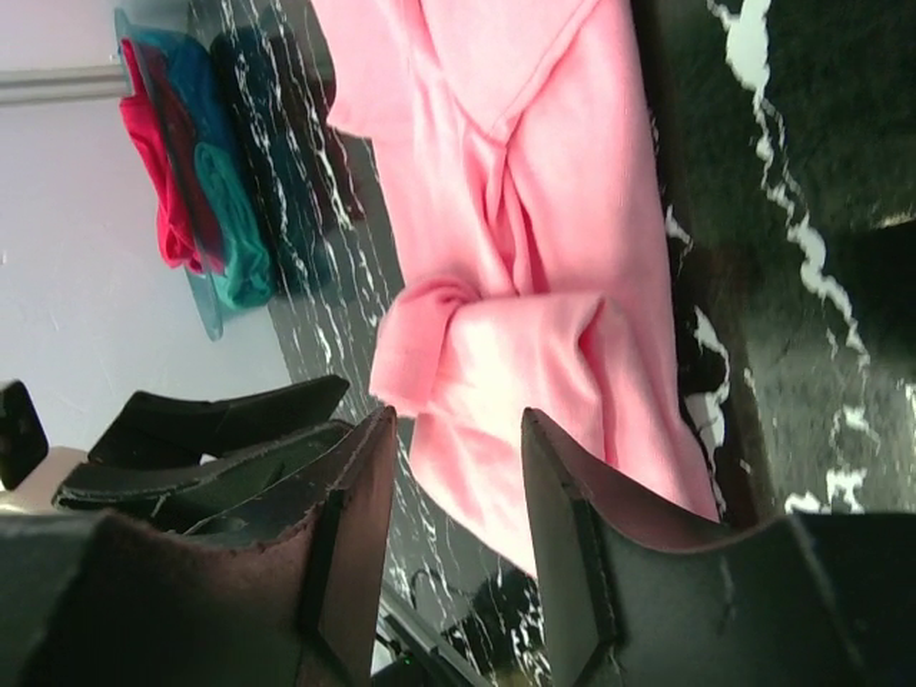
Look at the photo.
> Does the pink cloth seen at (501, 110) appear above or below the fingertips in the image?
above
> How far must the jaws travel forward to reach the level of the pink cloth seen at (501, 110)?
approximately 10.7 cm
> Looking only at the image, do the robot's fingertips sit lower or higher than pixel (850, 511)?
higher
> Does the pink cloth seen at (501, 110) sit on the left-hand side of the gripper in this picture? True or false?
false
